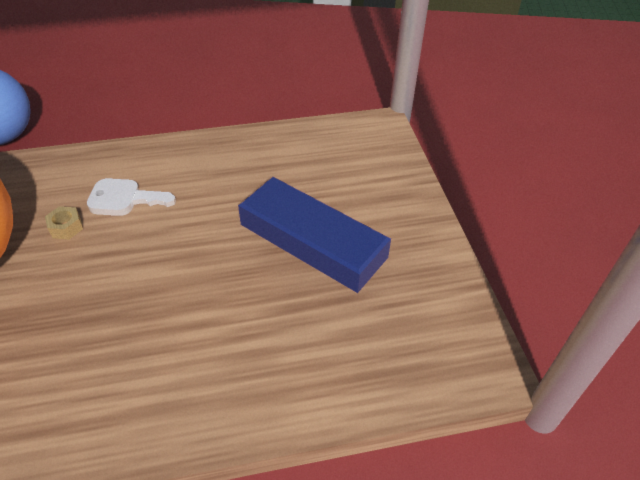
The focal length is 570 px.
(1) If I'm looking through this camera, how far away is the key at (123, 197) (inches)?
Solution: 10.1
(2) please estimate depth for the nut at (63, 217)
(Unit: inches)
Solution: 9.8
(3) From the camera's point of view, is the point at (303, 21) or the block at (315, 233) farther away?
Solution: point at (303, 21)
